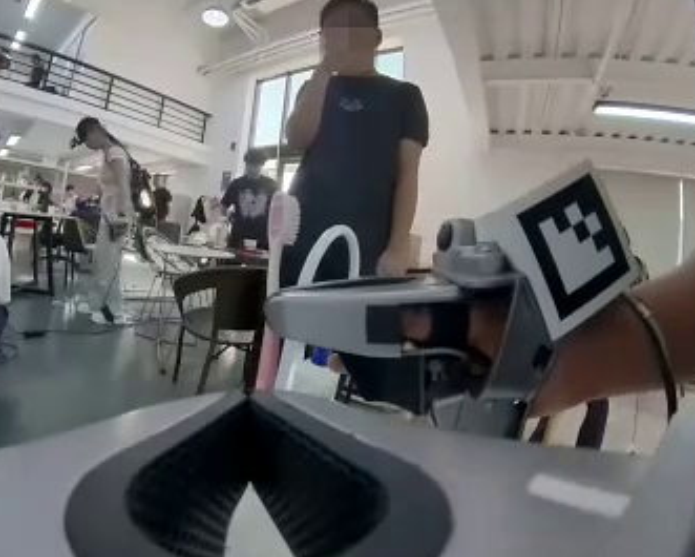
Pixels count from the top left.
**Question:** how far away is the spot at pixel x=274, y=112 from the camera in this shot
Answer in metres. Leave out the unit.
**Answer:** 6.114

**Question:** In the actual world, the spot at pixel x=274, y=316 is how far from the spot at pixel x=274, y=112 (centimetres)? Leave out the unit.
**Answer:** 707.6

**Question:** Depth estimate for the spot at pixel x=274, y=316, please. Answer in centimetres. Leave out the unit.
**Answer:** 17.5

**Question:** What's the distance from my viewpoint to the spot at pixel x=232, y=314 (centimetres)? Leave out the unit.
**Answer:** 119.4

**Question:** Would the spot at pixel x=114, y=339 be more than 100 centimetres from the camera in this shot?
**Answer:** Yes.

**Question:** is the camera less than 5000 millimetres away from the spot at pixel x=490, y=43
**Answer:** Yes.

